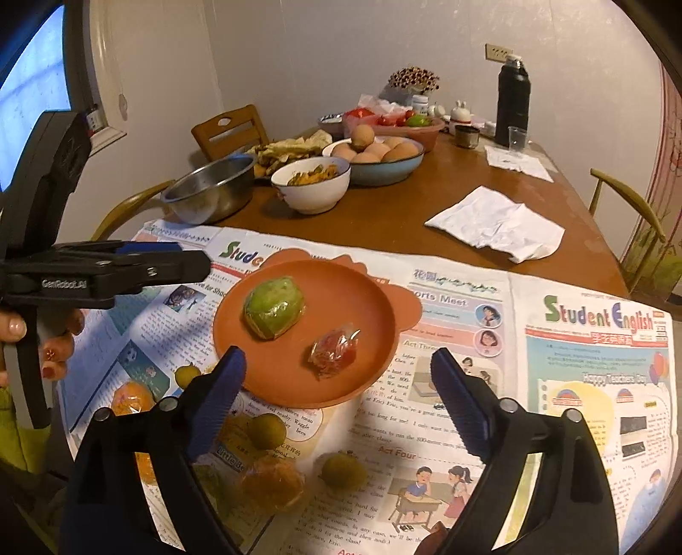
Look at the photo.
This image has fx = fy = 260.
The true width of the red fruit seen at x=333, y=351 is 2.5 centimetres.
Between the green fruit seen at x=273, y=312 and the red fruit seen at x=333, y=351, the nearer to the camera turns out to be the red fruit.
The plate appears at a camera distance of 18.4 centimetres.
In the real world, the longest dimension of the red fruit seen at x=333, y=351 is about 3.7 centimetres.
